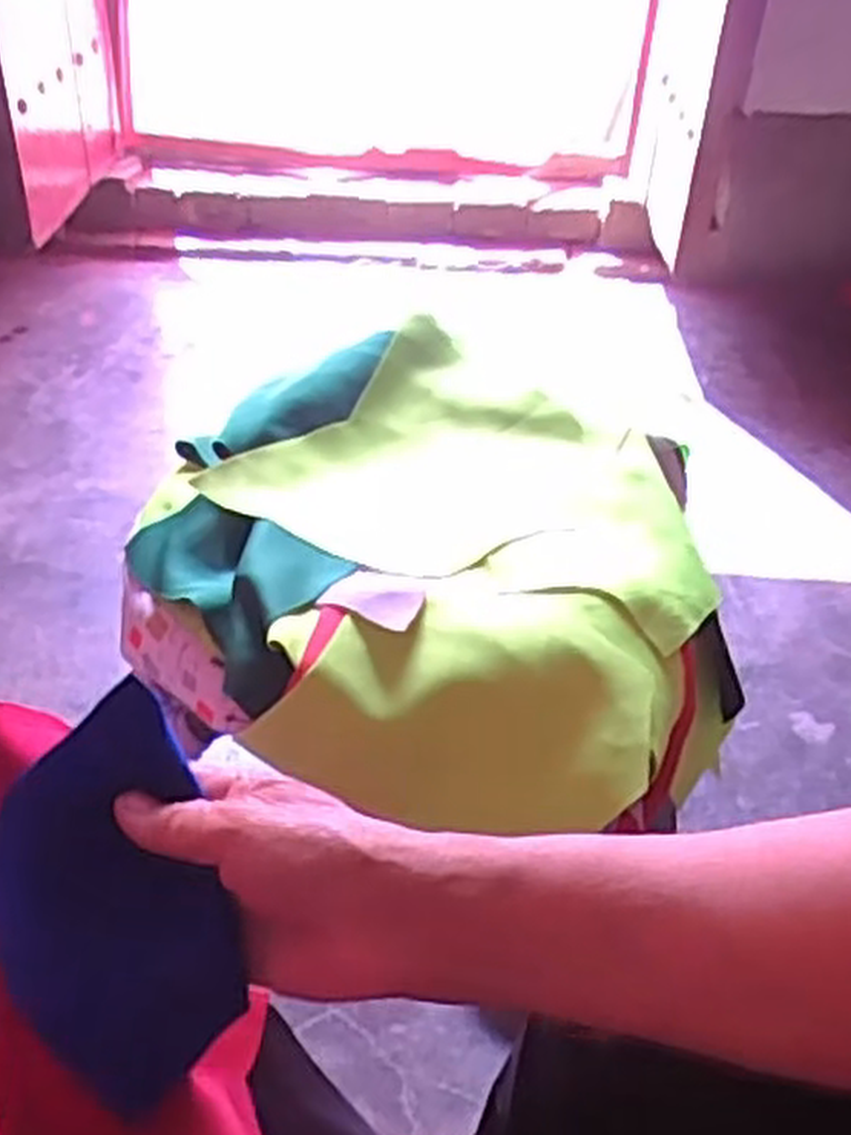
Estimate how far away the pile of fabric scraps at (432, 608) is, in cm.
57.6
